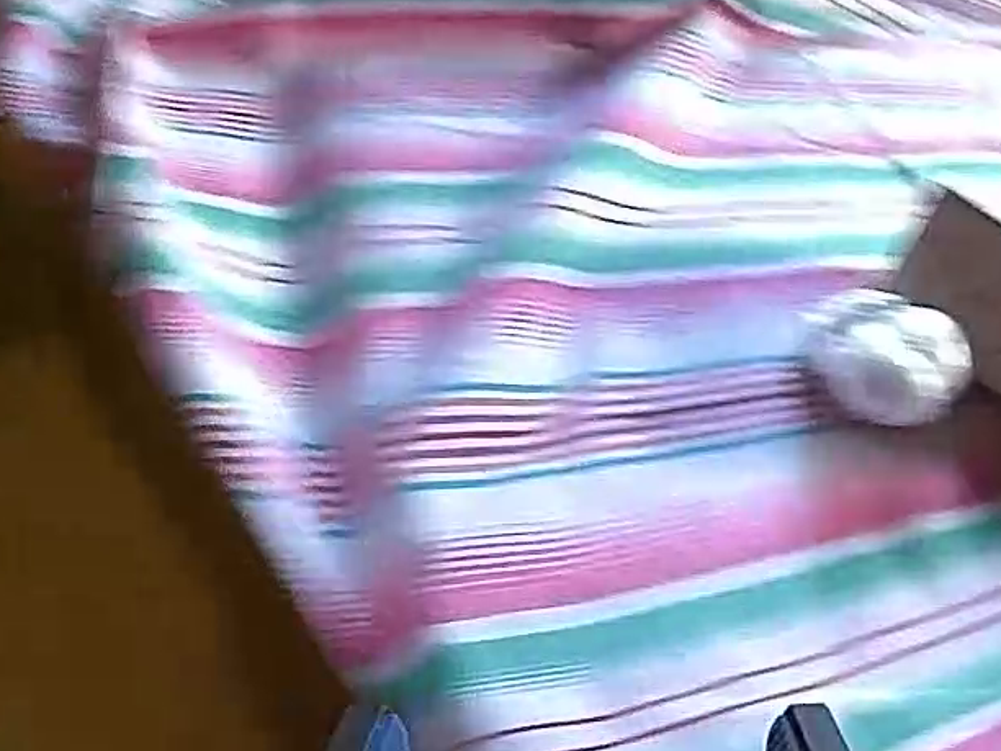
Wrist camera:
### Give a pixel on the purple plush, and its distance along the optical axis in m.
I can't see the purple plush here.

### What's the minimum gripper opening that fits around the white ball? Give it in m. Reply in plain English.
The white ball is roughly 0.058 m across.

